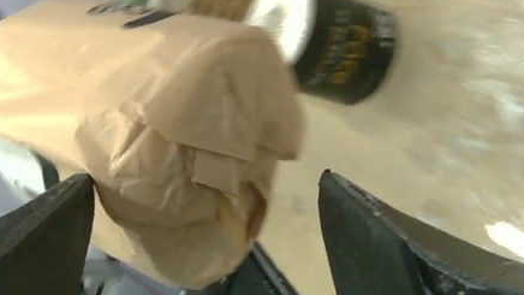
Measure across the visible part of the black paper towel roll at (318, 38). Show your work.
Physical size ~ 13.7 cm
Opposite edges: (250, 5), (386, 71)
Apparent size = sqrt((386 - 250)**2 + (71 - 5)**2) = 151 px
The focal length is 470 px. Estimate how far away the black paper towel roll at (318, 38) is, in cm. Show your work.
Depth = focal length * physical size / apparent size = 470 * 13.7 / 151 = 42.6 cm
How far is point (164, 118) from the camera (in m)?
0.135
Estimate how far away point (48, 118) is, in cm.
15.5
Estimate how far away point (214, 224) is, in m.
0.154
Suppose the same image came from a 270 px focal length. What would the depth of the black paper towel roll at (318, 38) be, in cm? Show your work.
Depth = focal length * physical size / apparent size = 270 * 13.7 / 151 = 24.5 cm
